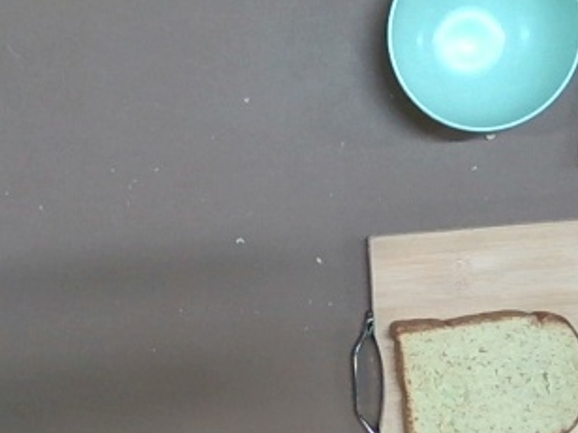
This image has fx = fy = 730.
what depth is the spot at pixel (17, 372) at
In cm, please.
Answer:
58.1 centimeters
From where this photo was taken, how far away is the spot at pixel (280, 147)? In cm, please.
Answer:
56.4 centimeters
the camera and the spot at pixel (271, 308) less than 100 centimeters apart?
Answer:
yes
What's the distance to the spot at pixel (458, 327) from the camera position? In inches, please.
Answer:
22.1 inches
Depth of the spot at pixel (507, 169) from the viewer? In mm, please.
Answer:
564 millimeters
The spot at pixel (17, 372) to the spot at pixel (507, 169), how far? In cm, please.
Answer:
42.3 centimeters
